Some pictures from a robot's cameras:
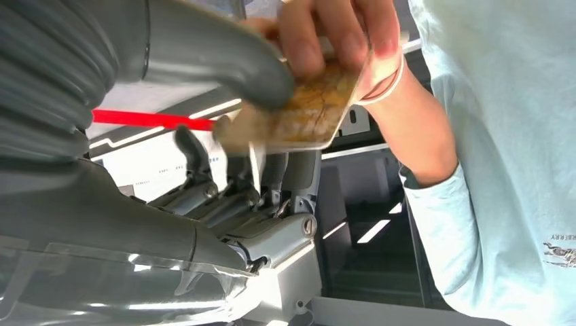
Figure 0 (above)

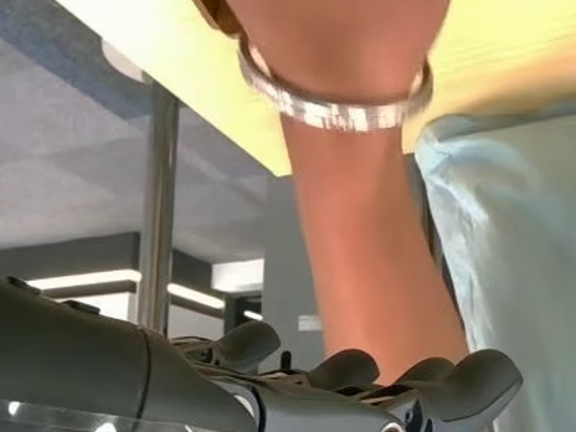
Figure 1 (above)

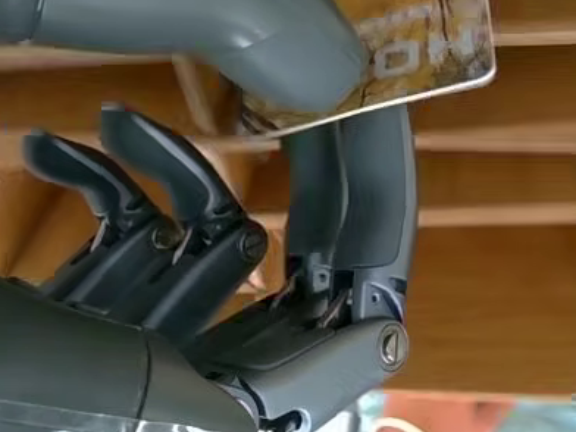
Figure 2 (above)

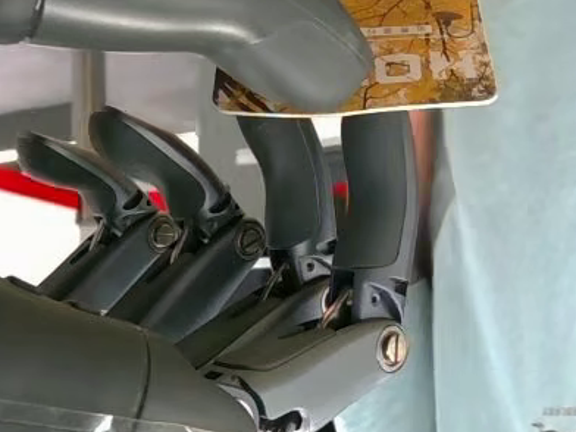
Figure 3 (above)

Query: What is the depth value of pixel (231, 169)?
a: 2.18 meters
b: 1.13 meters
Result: b
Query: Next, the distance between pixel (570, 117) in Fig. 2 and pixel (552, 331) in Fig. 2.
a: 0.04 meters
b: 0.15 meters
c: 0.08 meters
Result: c
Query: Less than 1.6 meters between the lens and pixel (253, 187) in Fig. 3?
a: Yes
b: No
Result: a
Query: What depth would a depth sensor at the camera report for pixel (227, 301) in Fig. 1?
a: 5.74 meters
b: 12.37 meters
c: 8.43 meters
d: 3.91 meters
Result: d
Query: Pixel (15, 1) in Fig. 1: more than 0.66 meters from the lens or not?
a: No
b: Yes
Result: b
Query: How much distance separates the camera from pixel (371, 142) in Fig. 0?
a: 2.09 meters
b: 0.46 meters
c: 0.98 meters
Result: c
